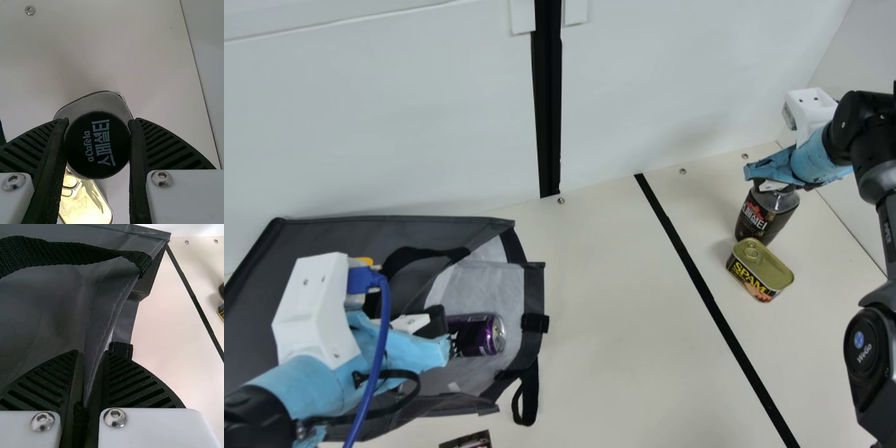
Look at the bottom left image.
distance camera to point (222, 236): 26.8 inches
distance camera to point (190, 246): 23.3 inches
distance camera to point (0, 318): 8.4 inches
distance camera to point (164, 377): 16.0 inches
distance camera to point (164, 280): 19.7 inches
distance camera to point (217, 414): 16.8 inches
